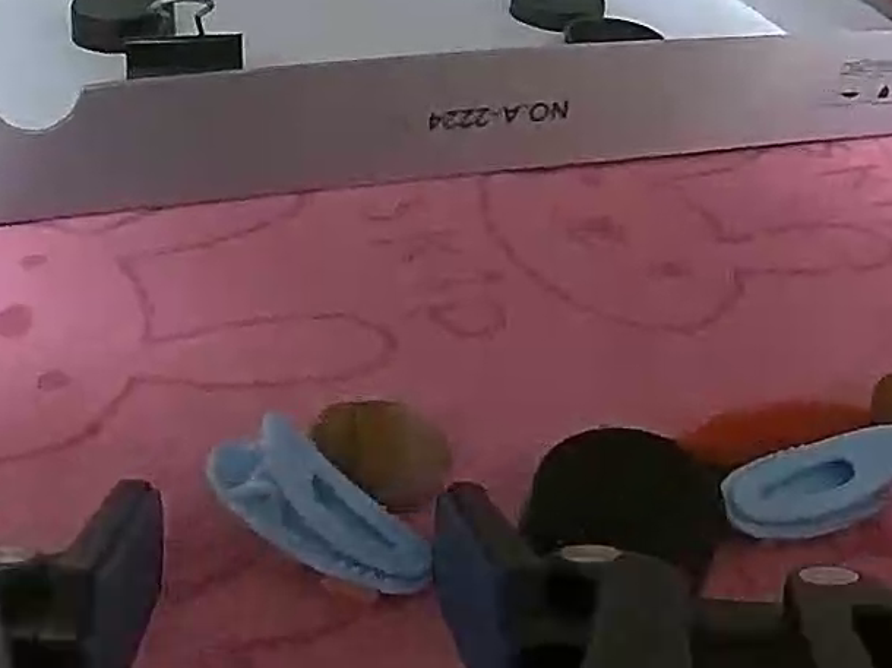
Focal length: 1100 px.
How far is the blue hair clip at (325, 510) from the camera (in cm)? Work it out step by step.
Physical size ≈ 1.5 cm
Edge pixels: (287, 554), (350, 482)
Size in pixels = √((350 - 287)² + (554 - 482)²) = 96 px
Distance = focal length · physical size / size in pixels = 1100 · 1.5 / 96 = 17.2 cm
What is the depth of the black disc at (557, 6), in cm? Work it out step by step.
Physical size ≈ 3.4 cm
Edge pixels: (509, 3), (604, 9)
Size in pixels = √((604 - 509)² + (9 - 3)²) = 95 px
Distance = focal length · physical size / size in pixels = 1100 · 3.4 / 95 = 39.4 cm
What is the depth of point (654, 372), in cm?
21.6
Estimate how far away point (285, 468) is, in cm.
17.2
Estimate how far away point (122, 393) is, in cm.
20.9
